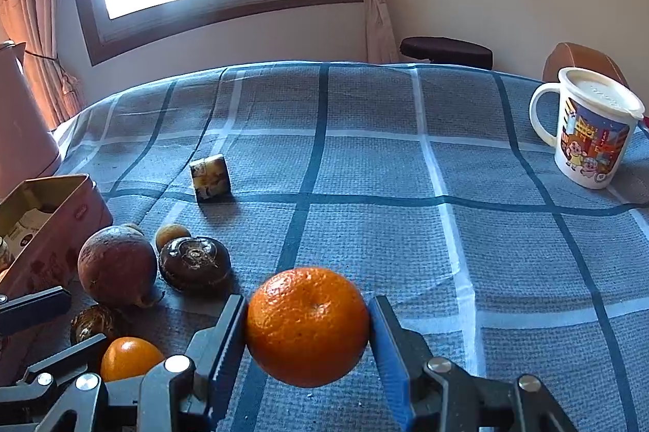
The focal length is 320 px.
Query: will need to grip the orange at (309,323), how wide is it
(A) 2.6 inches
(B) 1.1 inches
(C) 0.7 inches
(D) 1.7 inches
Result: (D) 1.7 inches
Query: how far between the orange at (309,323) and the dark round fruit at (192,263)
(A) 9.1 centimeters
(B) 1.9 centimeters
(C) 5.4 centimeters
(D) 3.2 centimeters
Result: (A) 9.1 centimeters
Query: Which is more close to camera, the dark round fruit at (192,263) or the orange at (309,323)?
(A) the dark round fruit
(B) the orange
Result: (B) the orange
